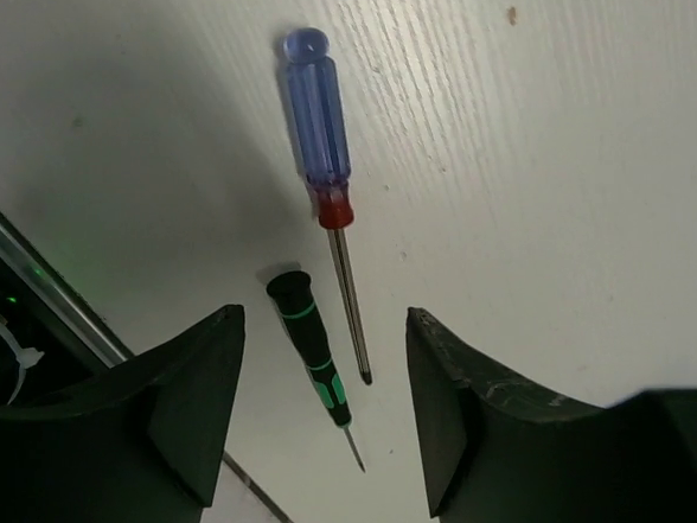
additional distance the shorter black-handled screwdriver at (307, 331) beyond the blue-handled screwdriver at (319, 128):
3.8 cm
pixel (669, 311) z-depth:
26.5 cm
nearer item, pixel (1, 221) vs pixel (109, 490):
pixel (109, 490)
